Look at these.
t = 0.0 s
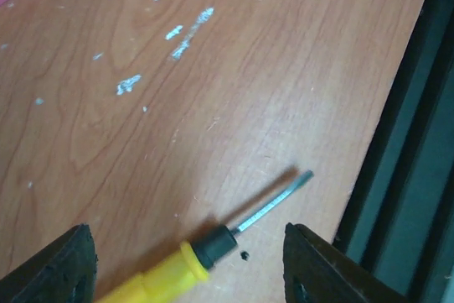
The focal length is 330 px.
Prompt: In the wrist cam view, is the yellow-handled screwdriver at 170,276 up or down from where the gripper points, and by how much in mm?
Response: 54 millimeters down

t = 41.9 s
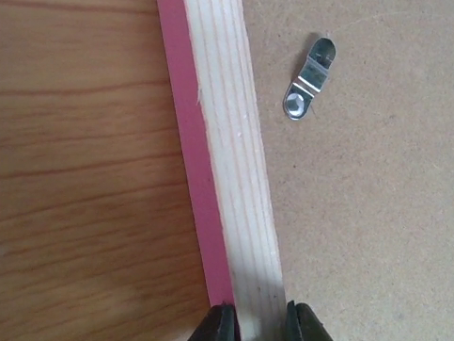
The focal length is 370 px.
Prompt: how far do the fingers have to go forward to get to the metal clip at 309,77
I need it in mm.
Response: 38 millimeters

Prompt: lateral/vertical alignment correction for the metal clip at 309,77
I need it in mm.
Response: 14 millimeters right, then 57 millimeters up

